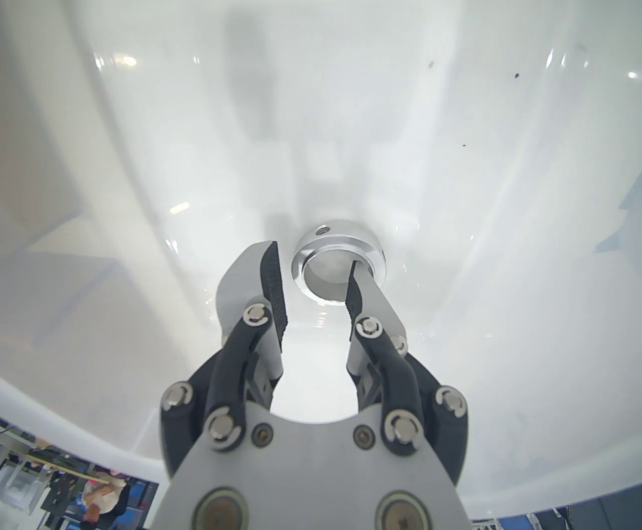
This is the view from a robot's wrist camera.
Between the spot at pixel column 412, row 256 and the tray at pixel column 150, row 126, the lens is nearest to the tray at pixel column 150, row 126.
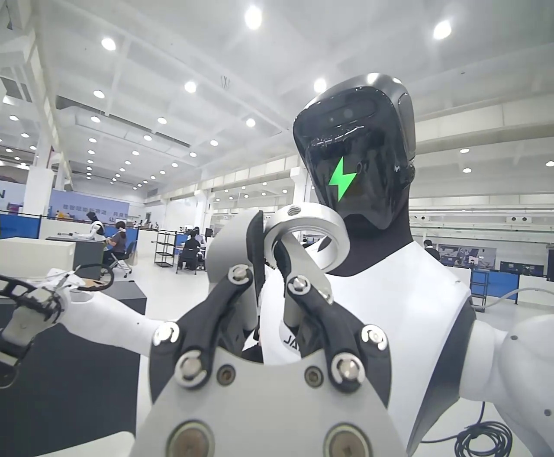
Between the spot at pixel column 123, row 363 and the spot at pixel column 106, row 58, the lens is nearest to the spot at pixel column 123, row 363.
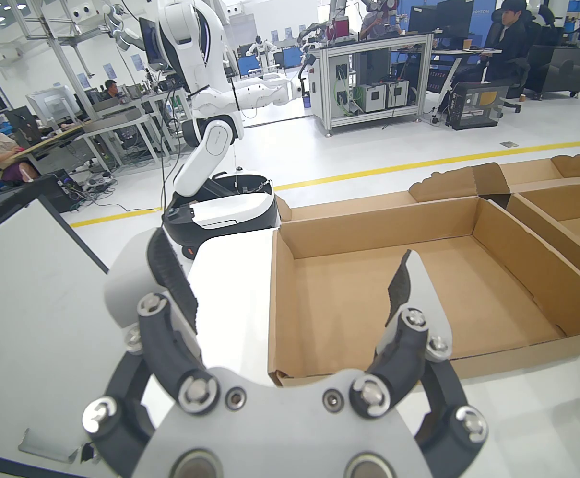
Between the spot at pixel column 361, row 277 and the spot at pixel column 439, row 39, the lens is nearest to the spot at pixel column 361, row 277.
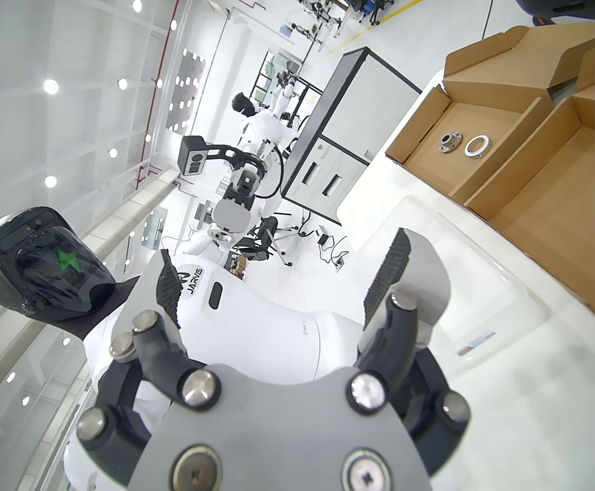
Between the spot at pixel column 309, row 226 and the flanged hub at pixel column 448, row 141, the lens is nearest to the flanged hub at pixel column 448, row 141.
